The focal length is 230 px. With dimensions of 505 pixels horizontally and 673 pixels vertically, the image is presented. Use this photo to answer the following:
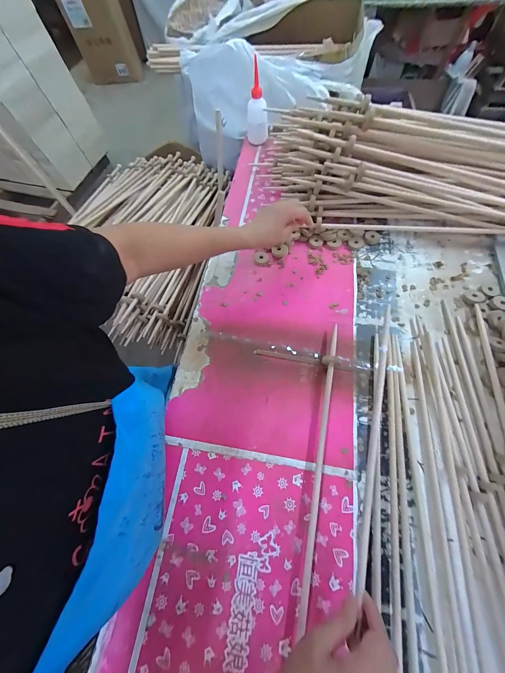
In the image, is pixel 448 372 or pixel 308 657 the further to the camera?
pixel 448 372

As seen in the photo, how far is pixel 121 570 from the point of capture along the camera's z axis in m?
0.220

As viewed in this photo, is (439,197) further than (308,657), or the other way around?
(439,197)

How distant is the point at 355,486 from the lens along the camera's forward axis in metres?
0.375

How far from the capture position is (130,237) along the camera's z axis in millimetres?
326

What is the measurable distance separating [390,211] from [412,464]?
1.768 feet

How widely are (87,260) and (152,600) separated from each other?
479mm

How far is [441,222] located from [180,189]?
819mm

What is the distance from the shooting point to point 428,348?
17.53 inches

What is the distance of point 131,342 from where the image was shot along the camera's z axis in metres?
0.637

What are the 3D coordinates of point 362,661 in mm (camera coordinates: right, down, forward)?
(112, 331, 230)

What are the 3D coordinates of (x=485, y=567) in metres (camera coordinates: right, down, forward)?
(0.341, 0.340, 0.331)

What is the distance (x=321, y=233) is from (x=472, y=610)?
68.9 centimetres

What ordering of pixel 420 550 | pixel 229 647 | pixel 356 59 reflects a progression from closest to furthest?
pixel 229 647 → pixel 420 550 → pixel 356 59

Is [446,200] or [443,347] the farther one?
[446,200]

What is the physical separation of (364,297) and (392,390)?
20.6 centimetres

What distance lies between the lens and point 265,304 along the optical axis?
51.0 cm

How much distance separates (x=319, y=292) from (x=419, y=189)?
1.017 feet

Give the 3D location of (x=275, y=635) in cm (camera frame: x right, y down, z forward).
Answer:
(3.2, 41.2, 31.1)

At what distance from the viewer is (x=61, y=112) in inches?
56.04

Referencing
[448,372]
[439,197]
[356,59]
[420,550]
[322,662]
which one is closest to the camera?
[322,662]

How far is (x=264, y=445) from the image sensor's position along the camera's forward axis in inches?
15.85

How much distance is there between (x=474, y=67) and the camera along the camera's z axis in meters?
1.320
